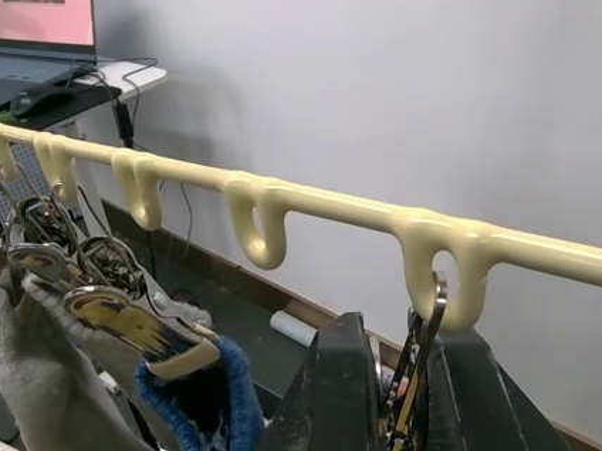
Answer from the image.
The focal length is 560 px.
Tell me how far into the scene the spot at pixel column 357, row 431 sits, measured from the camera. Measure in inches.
Approx. 2.5 inches
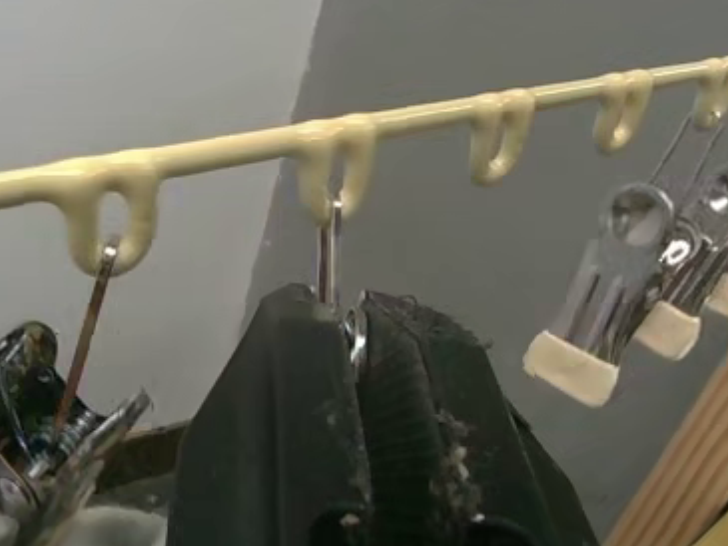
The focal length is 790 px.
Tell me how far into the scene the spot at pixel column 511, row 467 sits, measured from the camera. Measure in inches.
Approx. 2.7 inches
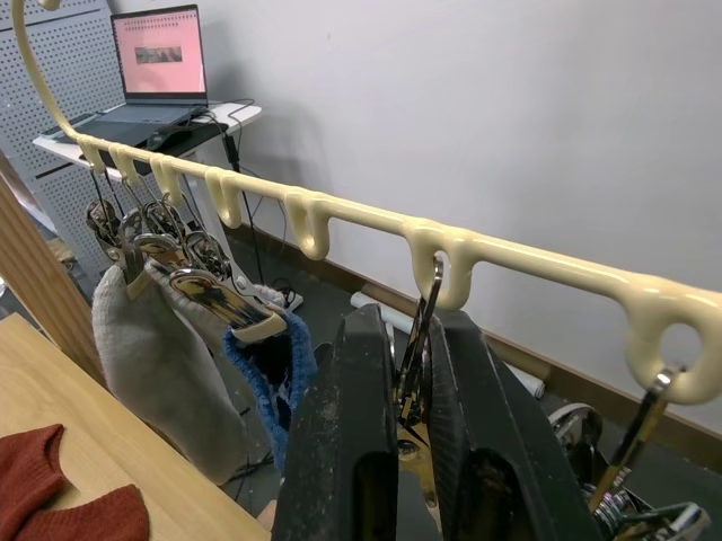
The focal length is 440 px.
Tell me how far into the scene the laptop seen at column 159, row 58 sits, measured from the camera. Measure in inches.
Approx. 46.1 inches
